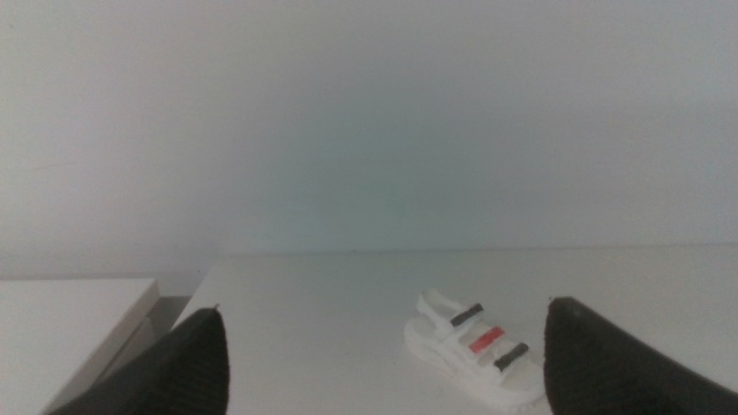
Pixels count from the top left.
Getting the TCP in line with the shoe @ (475,362) takes 7.6 centimeters right and 18.5 centimeters down.
Looking down the gripper's axis, the fingertips are behind the shoe @ (475,362) by 22.4 centimeters.
